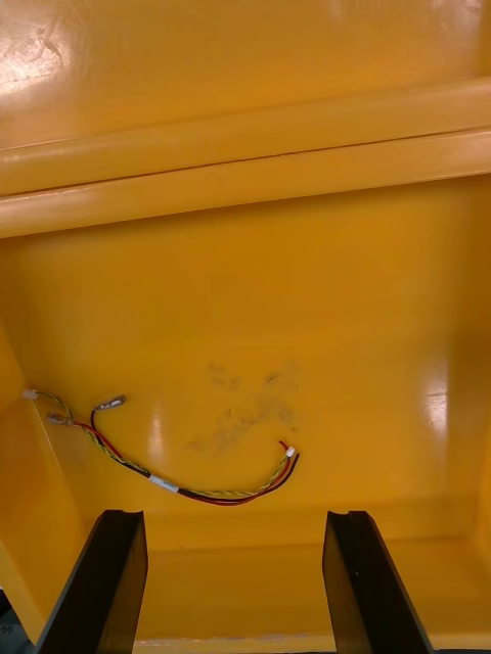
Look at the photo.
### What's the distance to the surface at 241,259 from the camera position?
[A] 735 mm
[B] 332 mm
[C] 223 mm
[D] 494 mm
C

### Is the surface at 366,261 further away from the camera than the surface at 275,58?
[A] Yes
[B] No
A

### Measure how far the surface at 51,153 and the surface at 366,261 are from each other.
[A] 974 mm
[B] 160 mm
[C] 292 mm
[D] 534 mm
B

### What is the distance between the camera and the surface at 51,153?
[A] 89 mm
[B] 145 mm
B

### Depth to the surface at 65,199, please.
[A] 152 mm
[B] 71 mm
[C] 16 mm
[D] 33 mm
A

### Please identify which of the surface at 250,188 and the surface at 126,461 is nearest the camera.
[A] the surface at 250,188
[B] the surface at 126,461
A

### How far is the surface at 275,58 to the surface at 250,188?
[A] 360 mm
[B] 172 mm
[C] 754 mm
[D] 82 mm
D

